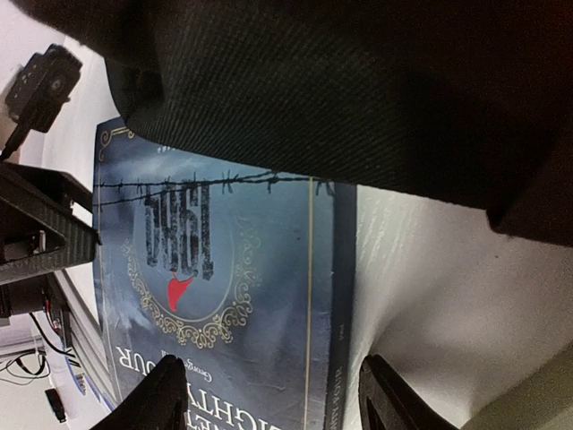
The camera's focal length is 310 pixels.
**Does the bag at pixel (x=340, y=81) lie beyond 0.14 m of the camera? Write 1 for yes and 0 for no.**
0

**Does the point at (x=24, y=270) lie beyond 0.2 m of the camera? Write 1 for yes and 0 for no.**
0

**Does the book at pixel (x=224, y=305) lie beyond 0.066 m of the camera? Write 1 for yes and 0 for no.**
1

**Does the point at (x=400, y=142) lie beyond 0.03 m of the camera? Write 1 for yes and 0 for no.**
1

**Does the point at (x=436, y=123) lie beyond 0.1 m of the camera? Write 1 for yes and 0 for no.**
0

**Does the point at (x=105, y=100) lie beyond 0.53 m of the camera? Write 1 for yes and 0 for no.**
0

